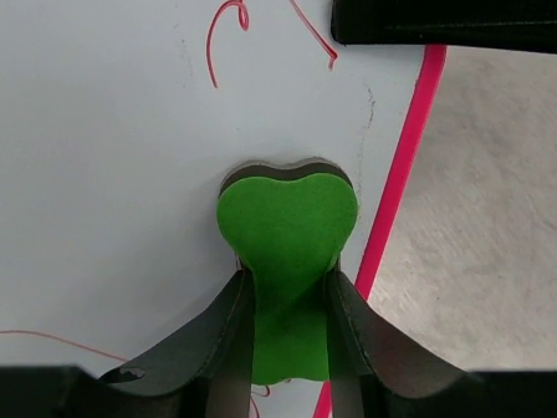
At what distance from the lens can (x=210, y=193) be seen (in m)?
0.153

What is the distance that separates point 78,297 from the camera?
0.170 m

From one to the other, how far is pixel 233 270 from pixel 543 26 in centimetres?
11.1

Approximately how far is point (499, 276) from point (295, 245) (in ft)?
0.683

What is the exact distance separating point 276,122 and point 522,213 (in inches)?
8.79

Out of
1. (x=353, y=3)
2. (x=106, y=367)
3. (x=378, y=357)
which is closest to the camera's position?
(x=378, y=357)

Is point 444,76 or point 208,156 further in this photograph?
point 444,76

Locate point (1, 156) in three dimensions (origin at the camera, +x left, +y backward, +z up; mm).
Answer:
(86, -155, 16)

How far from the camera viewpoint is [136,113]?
14.7cm

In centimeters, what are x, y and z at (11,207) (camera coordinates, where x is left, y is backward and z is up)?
(8.7, -16.2, 0.1)

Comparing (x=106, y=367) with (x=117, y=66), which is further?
(x=106, y=367)

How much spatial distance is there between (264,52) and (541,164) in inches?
9.67

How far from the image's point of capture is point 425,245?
29.4cm

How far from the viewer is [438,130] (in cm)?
30.9

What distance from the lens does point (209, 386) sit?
0.068m

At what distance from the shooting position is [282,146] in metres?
0.145

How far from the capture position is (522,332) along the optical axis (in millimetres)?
285

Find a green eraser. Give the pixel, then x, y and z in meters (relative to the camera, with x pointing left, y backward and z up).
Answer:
(285, 224), at (-0.002, -0.131, -0.004)
